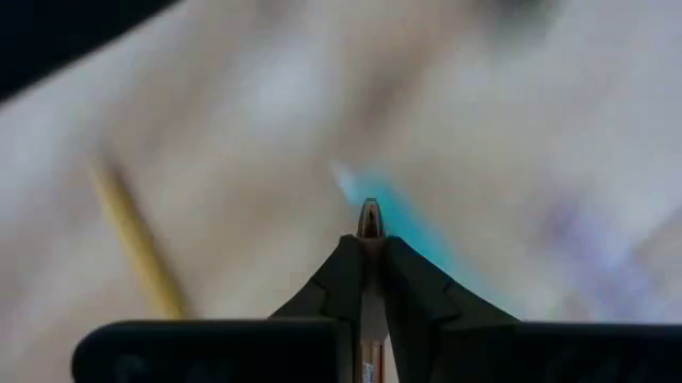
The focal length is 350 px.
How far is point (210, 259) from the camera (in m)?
0.128
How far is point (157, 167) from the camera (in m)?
0.125
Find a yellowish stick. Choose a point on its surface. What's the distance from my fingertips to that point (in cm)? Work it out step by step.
Where the fingertips would meet: pixel (375, 254), depth ≈ 11.0 cm
Yellowish stick: pixel (119, 209), depth ≈ 12.7 cm
Ahead = object depth - fingertip depth = 12.7 - 11.0 = 1.7 cm
Right of the fingertips ≈ -9.3 cm
Down from the fingertips ≈ -1.4 cm
Straight-line distance = √(ahead² + right² + down²) = √(1.7² + (-9.3)² + (-1.4)²) = 9.6 cm
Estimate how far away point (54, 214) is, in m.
0.128
